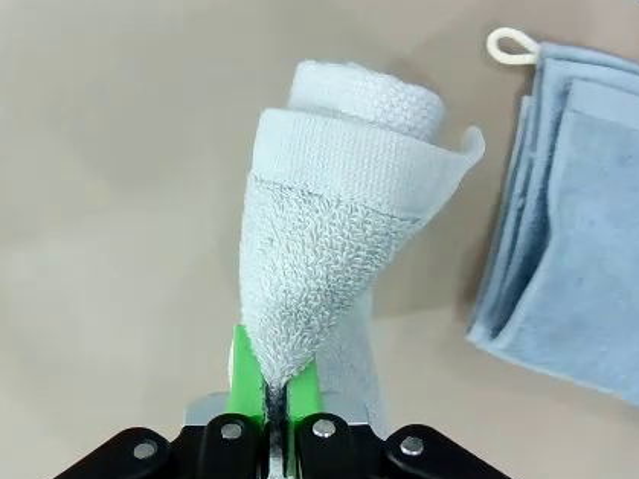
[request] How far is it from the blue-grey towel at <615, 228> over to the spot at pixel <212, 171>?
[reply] 26.0 cm
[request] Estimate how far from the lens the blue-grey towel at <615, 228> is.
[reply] 28.1 cm
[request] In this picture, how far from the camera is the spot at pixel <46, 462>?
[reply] 45.5 cm
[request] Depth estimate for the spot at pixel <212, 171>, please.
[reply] 37.2 cm
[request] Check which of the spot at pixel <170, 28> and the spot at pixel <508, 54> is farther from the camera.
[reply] The spot at pixel <170, 28>
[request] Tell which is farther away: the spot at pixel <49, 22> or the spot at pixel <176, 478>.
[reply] The spot at pixel <49, 22>
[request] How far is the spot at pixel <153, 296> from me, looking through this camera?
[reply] 39.7 cm
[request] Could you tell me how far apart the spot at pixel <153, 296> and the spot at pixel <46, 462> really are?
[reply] 22.7 cm
